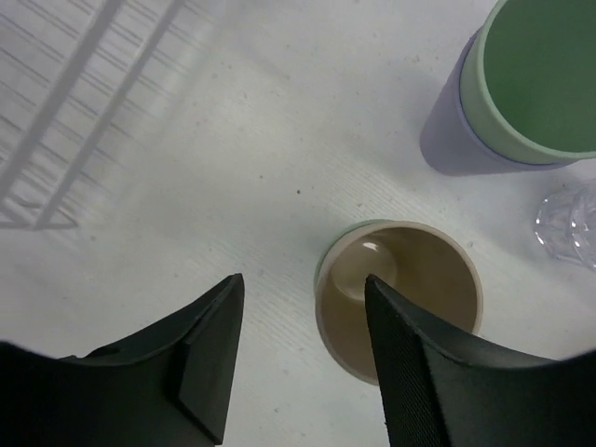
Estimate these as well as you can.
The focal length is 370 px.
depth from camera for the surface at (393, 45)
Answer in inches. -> 12.5 in
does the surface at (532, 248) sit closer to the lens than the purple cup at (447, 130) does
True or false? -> false
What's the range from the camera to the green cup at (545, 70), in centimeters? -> 20.9 cm
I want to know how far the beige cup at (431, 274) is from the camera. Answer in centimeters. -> 21.9 cm
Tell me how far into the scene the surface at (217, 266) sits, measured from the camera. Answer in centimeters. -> 32.8 cm
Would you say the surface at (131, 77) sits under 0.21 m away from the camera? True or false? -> false
